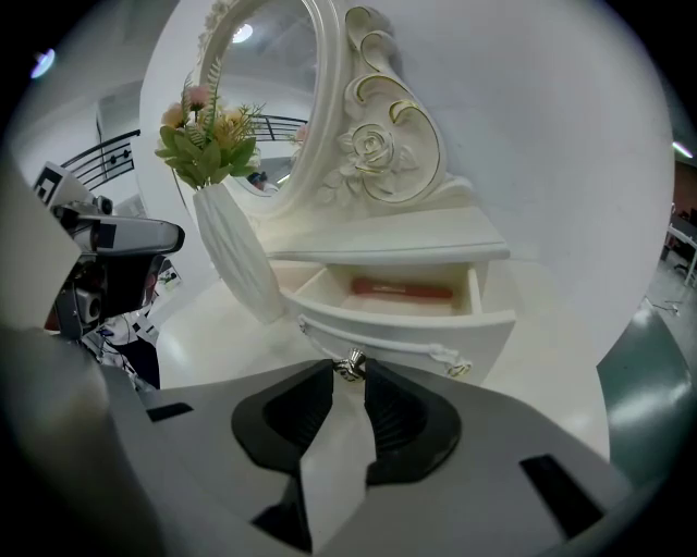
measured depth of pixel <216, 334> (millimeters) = 253
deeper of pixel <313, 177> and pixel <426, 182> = pixel <313, 177>
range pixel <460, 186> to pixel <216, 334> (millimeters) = 456
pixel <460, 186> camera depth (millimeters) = 167
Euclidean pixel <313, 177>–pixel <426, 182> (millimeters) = 181
